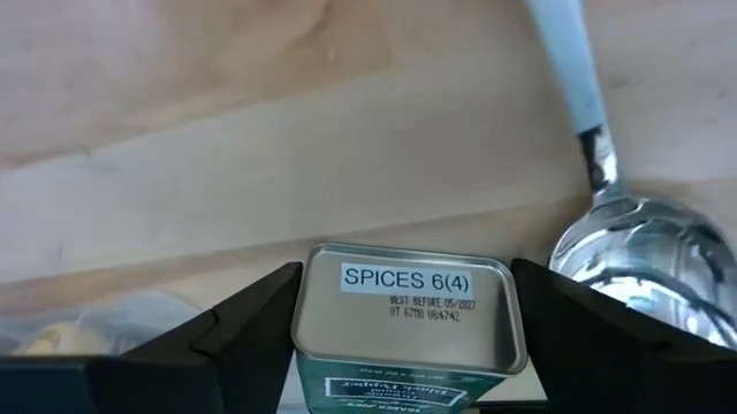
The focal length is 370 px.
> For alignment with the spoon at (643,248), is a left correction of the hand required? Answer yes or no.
No.
